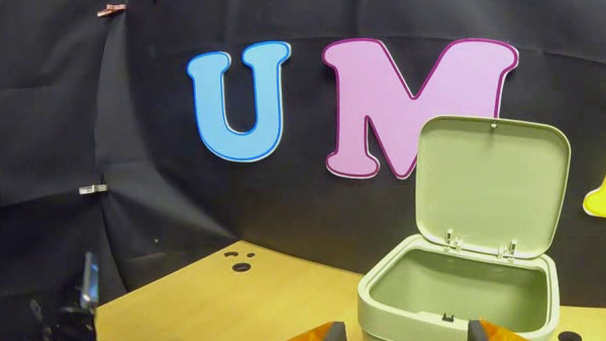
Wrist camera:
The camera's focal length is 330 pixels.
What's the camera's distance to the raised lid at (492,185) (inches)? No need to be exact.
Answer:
14 in
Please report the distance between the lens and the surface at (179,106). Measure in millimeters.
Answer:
854 mm
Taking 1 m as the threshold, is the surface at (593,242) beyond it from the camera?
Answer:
no
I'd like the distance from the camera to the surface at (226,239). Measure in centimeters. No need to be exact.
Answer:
103 cm
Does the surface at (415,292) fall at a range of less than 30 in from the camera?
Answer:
yes
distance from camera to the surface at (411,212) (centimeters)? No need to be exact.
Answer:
61 cm
